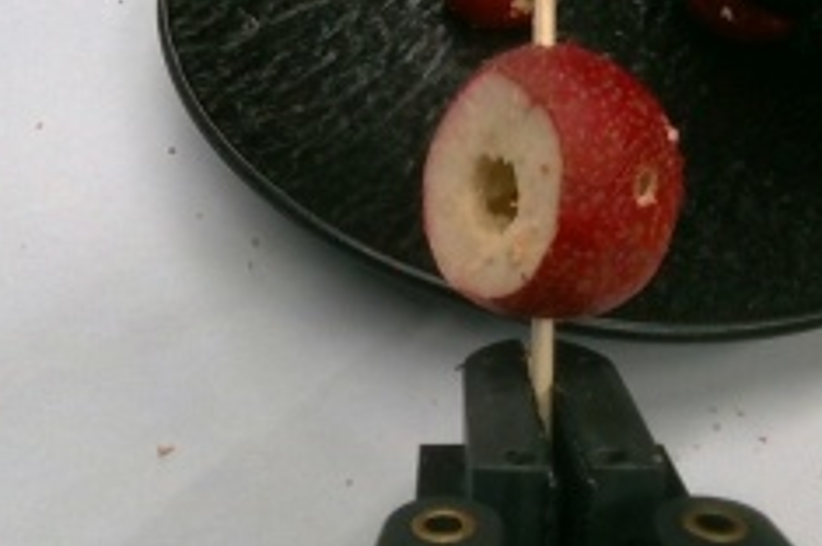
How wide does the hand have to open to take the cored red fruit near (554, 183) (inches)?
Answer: Looks like 1.1 inches.
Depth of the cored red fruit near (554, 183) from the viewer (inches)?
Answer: Close to 2.9 inches.
